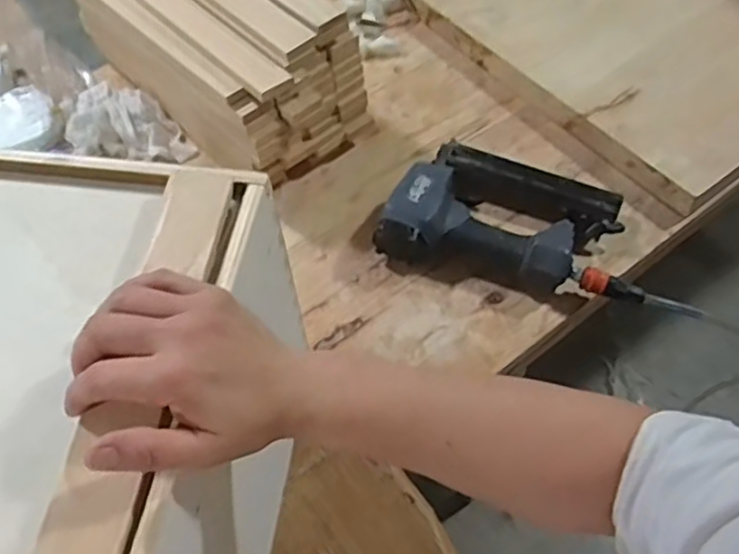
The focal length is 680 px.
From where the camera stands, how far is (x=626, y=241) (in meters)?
0.742

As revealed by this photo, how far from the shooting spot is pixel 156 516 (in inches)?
13.14

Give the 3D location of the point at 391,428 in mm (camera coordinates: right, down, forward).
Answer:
(12, 83, 373)

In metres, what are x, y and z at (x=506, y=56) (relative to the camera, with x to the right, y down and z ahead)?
(0.174, -0.280, 0.868)

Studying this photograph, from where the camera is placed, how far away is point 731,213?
1589 mm

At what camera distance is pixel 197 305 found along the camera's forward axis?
0.360 m

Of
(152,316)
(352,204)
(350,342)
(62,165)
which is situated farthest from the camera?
(352,204)

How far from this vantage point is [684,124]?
792mm

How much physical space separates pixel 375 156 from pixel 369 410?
1.682 ft

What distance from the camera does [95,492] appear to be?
0.337 meters

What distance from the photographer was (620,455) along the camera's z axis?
14.30 inches

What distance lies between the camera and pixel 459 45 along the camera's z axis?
0.916 m

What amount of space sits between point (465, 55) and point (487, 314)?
1.306ft

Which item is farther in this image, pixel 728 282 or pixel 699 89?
pixel 728 282

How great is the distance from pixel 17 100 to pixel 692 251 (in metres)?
1.369

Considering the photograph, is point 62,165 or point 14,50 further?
point 14,50

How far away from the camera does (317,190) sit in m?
0.803

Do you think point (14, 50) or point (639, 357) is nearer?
point (14, 50)

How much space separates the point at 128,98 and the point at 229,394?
0.595 metres

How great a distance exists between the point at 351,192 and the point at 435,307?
18.6cm

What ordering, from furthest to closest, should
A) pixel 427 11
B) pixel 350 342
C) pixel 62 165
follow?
1. pixel 427 11
2. pixel 350 342
3. pixel 62 165

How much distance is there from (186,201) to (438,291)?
13.61 inches

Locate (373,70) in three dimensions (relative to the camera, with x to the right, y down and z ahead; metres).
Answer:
(0.005, -0.276, 0.913)
